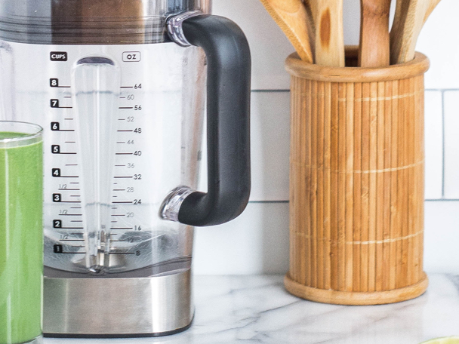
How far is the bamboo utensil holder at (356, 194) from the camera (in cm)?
139.5
